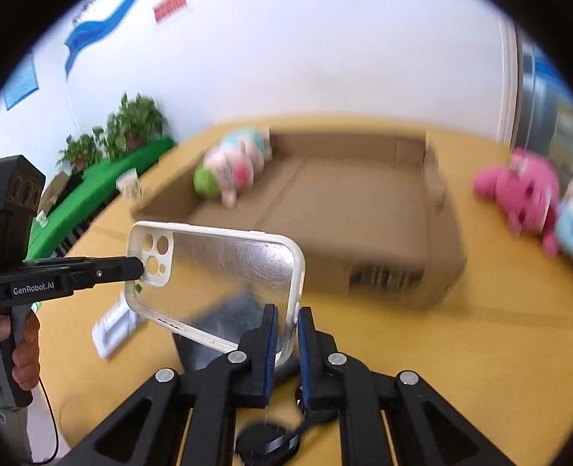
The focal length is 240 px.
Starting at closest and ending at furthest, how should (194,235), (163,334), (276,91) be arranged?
(194,235) < (163,334) < (276,91)

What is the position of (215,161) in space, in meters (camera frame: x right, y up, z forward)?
(-0.122, 0.125, 0.382)

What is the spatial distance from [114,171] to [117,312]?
3.369ft

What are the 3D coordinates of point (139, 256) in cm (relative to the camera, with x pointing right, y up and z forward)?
(-11.8, -1.7, 16.1)

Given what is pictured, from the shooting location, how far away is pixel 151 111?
1.012 meters

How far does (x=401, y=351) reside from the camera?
191mm

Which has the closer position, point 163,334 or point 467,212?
point 163,334

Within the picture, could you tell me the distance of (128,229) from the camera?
17.84 inches

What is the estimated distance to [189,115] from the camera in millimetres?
1059

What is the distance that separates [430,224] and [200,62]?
112.4cm

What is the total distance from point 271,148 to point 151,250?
0.412 meters

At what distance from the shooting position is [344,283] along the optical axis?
0.725 feet

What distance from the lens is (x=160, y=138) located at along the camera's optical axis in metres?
1.182

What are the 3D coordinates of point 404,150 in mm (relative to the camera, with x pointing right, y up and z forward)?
(240, 172, 415)

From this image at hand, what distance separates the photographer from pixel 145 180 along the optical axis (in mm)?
665

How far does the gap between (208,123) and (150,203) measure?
0.898 meters

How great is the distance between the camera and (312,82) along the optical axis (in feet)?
2.552

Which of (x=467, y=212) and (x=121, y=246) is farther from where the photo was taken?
(x=121, y=246)

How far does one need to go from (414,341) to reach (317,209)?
24.3 centimetres

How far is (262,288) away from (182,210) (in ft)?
1.146

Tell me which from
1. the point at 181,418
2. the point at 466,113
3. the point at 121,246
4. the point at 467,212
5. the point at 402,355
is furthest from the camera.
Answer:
the point at 466,113

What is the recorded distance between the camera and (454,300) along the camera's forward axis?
0.216 m

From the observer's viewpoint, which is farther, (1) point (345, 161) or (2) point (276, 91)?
(2) point (276, 91)
